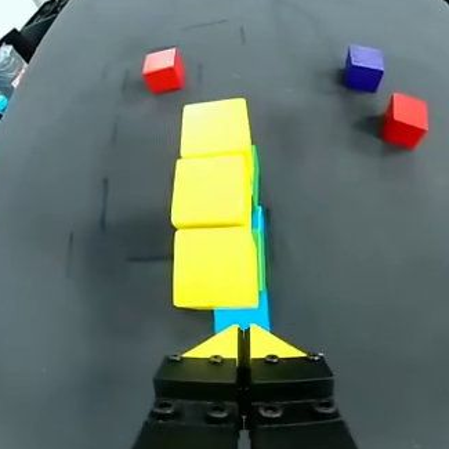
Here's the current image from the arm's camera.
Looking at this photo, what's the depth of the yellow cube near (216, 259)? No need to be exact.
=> About 111 millimeters.
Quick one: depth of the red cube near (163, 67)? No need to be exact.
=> About 229 millimeters.
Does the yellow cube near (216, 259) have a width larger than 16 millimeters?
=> Yes.
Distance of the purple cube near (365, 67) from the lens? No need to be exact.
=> About 208 millimeters.
